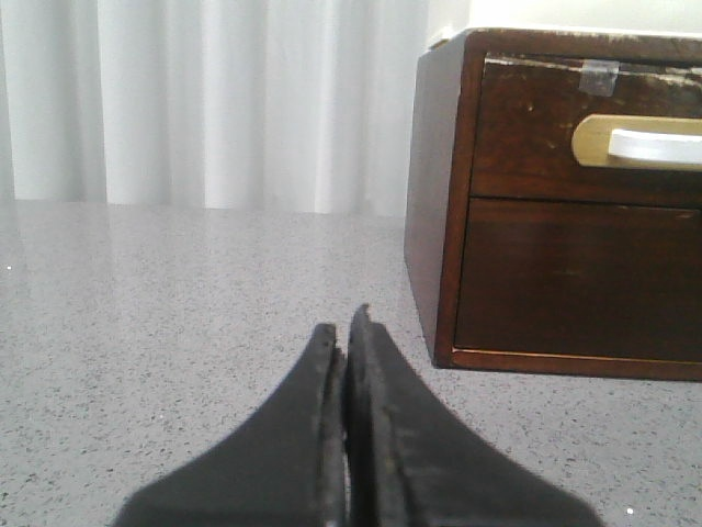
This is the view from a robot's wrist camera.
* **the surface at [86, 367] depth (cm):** 34.5
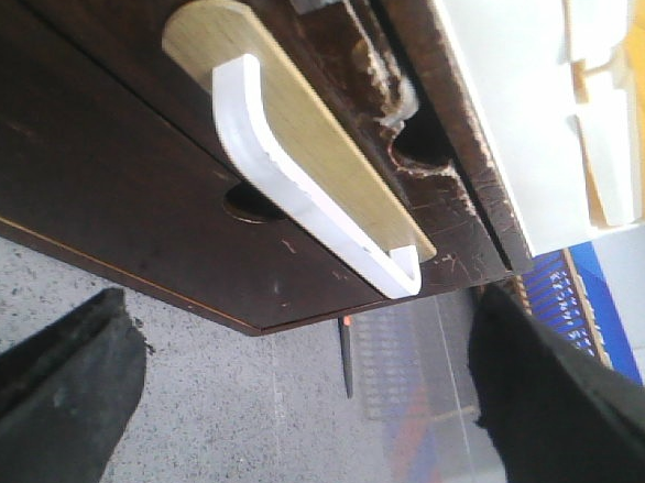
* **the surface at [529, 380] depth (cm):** 8.8
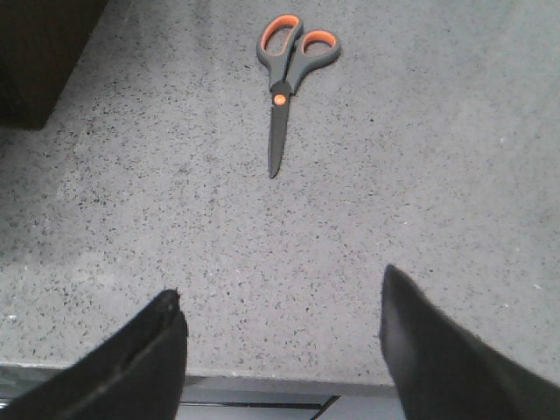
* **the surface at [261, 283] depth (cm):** 28.0
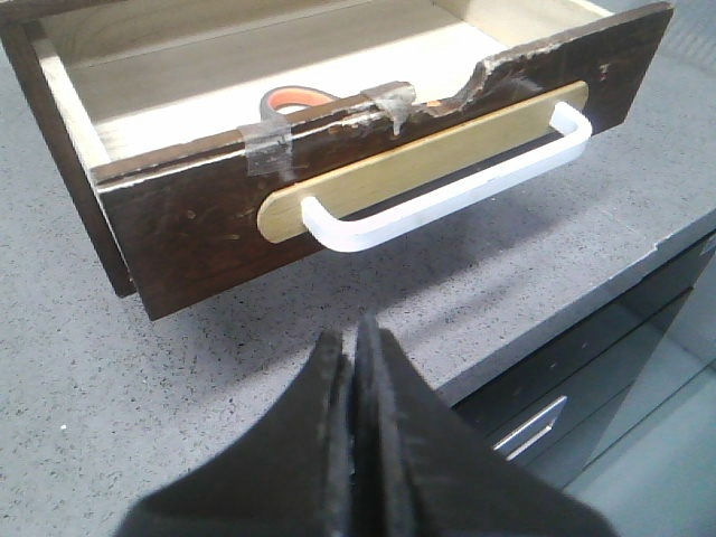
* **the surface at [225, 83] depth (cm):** 36.9
